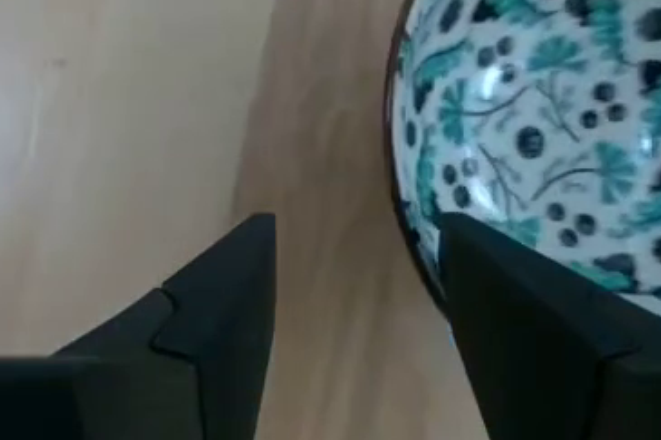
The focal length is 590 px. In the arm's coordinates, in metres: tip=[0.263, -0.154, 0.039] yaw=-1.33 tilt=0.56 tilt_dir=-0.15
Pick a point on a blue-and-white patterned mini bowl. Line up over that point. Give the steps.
Blue-and-white patterned mini bowl: at (627, 109)
Going straight down, the gripper lands at: (304, 243)
Gap right in the image ≈ 0.092 m
Gap up in the image ≈ 0.037 m
Image right, in the arm's axes = (cos(yaw), sin(yaw)) = (cos(-1.33), sin(-1.33)) = (0.238, -0.971)
Image up, in the arm's axes = (-sin(yaw), cos(yaw)) = (0.971, 0.238)
Move = gap right × image right + gap up × image up = 0.092 × (0.238, -0.971) + 0.037 × (0.971, 0.238) = (0.058, -0.081) m
Target = tip + move = (0.263, -0.154) + (0.058, -0.081) = (0.321, -0.235) m
Length of the move = √(0.058² + (-0.081)²) = 0.100 m
Lined up to begin with (within 0.02 m)? 0.100 ≥ 0.02, so no
